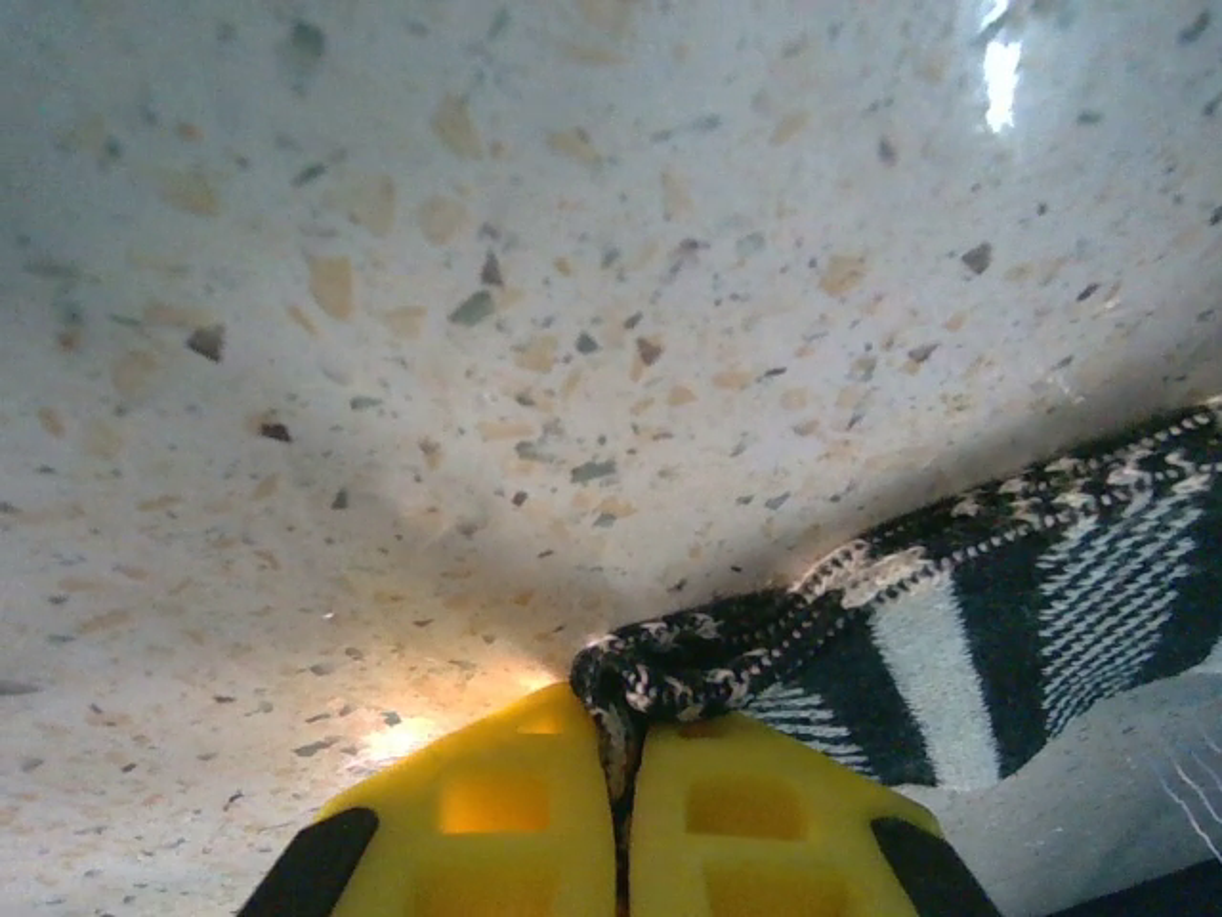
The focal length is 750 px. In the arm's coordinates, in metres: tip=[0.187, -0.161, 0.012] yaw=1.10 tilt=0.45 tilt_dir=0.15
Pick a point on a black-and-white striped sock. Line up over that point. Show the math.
Black-and-white striped sock: pixel (993, 612)
Spot straight below the gripper: (609, 690)
Offset right in the image ≈ 0.043 m
Offset up in the image ≈ 0.016 m
Image right, in the arm's axes = (cos(yaw), sin(yaw)) = (cos(1.10), sin(1.10)) = (0.454, 0.891)
Image up, in the arm's axes = (-sin(yaw), cos(yaw)) = (-0.891, 0.454)
Move = offset right × image right + offset up × image up = 0.043 × (0.454, 0.891) + 0.016 × (-0.891, 0.454) = (0.005, 0.046) m
Target = tip + move = (0.187, -0.161) + (0.005, 0.046) = (0.192, -0.115) m
Length of the move = √(0.005² + 0.046²) = 0.046 m
Already lined up (within 0.02 m)? 0.046 ≥ 0.02, so no
